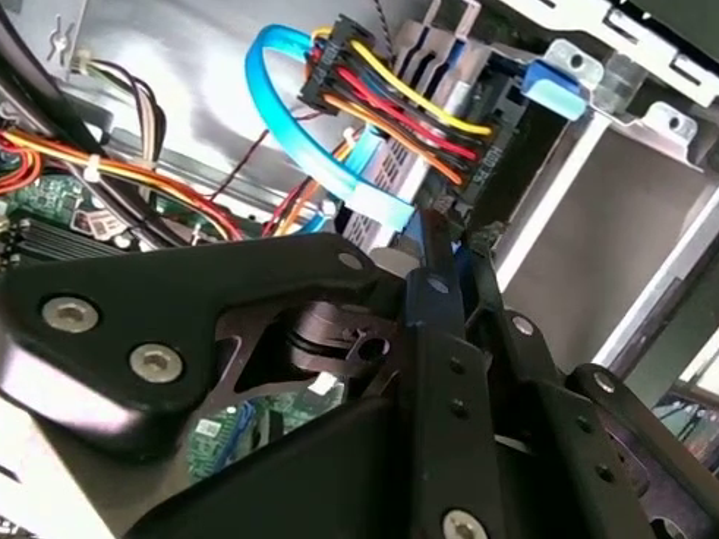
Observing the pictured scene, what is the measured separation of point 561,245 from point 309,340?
190 millimetres

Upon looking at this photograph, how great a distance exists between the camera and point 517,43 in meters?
0.164

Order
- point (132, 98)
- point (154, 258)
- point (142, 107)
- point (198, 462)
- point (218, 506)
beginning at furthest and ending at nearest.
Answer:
point (198, 462) > point (132, 98) > point (142, 107) > point (154, 258) > point (218, 506)

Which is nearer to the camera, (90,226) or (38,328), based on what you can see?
(38,328)

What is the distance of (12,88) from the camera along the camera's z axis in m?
0.186

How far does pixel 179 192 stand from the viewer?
8.84 inches

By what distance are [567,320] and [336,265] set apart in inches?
6.25

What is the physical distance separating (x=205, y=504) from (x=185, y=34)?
0.270 m

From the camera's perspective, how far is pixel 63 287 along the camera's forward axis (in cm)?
7.6

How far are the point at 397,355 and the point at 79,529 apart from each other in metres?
0.053

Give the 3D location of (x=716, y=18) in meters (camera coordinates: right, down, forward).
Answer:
(0.085, -0.060, 0.134)

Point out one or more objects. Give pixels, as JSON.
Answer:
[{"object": "blue data cable", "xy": [264, 91]}]

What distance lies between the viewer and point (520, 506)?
0.258 ft

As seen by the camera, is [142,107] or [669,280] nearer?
[669,280]

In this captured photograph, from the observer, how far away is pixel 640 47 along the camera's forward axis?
139mm

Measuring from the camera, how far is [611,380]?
118mm

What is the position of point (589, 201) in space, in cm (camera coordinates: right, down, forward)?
(10.4, -3.1, 25.5)

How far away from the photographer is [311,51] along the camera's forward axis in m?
0.165
